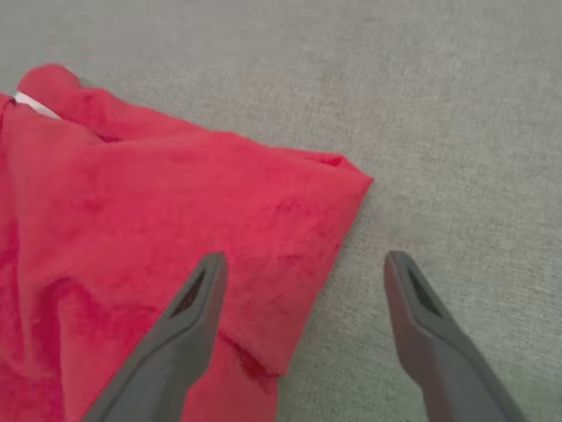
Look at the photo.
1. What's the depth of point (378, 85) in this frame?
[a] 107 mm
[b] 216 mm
[b]
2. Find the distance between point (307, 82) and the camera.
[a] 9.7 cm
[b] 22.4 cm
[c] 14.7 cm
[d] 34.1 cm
[b]
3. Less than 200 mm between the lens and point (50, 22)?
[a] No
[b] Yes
[a]
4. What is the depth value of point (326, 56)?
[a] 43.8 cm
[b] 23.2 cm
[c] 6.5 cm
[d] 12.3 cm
[b]
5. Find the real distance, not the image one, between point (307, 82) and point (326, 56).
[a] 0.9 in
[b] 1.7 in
[a]
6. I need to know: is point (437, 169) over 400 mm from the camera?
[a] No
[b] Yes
[a]
